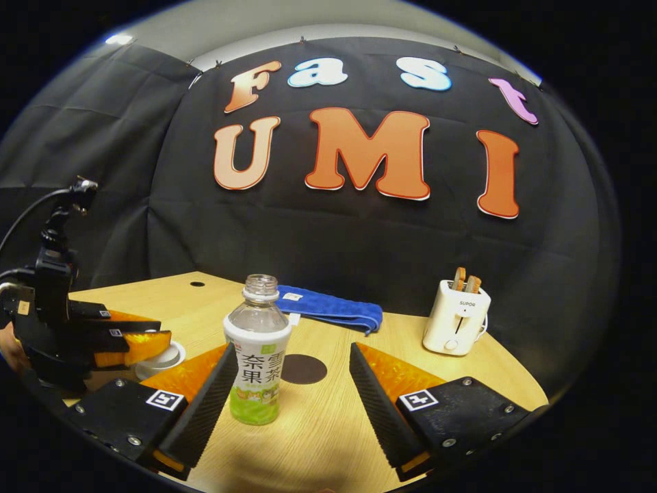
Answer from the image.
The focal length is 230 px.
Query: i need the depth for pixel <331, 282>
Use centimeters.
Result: Close to 64.9 centimetres.
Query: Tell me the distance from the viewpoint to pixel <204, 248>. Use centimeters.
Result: Looks like 75.7 centimetres.
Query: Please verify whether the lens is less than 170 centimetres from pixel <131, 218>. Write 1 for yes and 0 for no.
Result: 1
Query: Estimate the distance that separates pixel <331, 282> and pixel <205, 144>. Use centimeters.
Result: The distance is about 80.8 centimetres.
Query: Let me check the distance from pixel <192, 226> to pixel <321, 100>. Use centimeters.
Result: Close to 74.3 centimetres.
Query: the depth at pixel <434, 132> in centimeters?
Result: The camera is 51.2 centimetres from pixel <434, 132>.
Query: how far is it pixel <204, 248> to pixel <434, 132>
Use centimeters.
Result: Around 92.9 centimetres.
